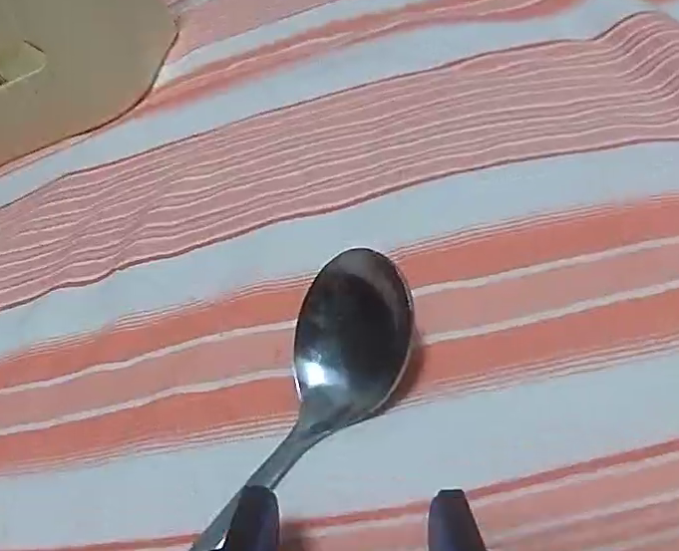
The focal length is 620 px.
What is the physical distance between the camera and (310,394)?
147 mm

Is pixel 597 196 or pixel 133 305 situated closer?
pixel 597 196

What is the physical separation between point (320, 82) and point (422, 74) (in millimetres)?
48

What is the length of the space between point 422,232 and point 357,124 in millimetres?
73

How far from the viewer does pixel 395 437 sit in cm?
14.5

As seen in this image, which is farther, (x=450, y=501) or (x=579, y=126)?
(x=579, y=126)

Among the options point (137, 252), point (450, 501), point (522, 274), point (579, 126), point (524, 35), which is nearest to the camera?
point (450, 501)

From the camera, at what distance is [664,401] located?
12.9 centimetres

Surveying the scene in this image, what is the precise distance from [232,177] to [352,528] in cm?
15.4

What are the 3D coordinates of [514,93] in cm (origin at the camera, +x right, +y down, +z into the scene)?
(6.9, -7.3, 22.9)

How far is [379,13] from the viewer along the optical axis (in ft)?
1.025

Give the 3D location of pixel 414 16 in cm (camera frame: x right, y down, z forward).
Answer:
(3.8, -13.6, 29.8)

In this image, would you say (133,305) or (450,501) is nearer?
(450,501)

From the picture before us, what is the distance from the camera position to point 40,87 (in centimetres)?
30.3

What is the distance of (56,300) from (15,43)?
0.533 feet

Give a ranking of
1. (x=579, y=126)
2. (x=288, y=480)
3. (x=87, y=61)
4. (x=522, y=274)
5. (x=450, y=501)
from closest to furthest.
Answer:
(x=450, y=501), (x=288, y=480), (x=522, y=274), (x=579, y=126), (x=87, y=61)

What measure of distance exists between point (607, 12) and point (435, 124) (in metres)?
0.115

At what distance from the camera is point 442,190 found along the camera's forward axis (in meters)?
0.201

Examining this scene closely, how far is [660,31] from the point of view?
0.230 metres

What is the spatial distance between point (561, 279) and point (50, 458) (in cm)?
16.2

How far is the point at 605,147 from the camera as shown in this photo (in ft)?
0.636

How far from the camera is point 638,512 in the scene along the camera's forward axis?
113mm

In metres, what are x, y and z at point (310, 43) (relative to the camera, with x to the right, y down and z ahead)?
(-0.015, -0.124, 0.310)
